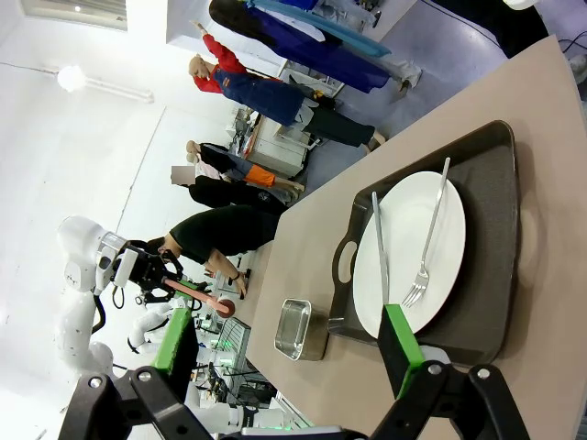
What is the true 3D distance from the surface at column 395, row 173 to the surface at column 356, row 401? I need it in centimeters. roughly 38.9cm
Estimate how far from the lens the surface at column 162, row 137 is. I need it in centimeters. roughly 475.9cm
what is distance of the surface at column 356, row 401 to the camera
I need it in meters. roughly 0.488m
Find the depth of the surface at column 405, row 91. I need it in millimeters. roughly 2266mm
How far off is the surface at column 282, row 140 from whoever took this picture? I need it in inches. roughly 162.4in
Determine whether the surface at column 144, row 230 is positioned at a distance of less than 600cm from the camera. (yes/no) yes
